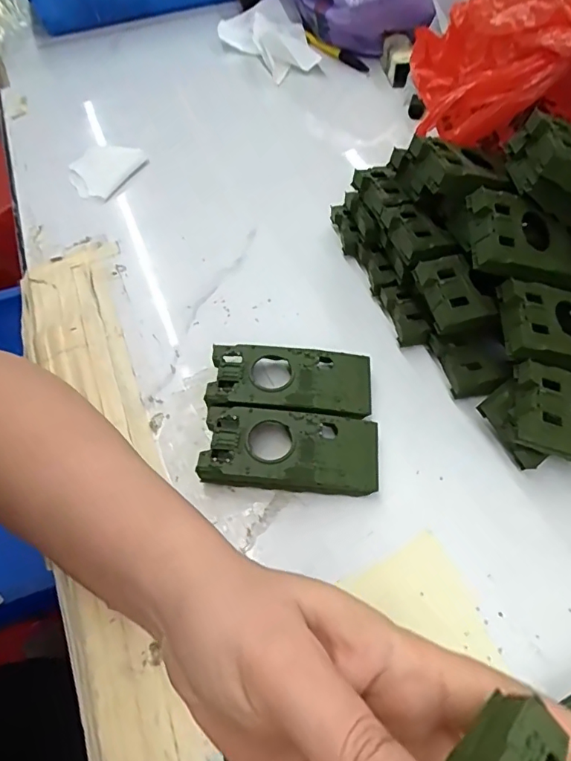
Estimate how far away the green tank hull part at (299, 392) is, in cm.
33.1
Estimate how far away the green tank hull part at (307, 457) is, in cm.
30.3
